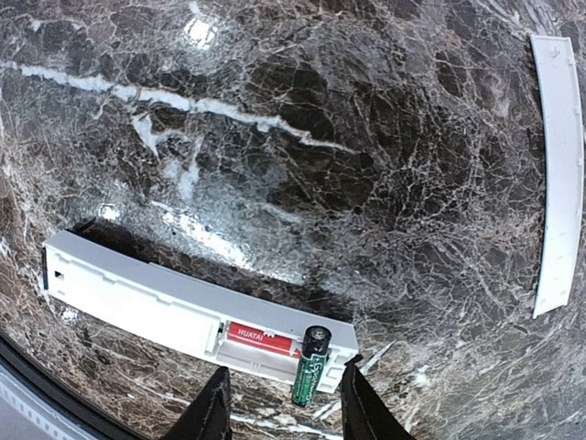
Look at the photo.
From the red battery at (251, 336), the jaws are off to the right as seen in the photo.
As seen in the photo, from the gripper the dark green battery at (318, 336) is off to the right.
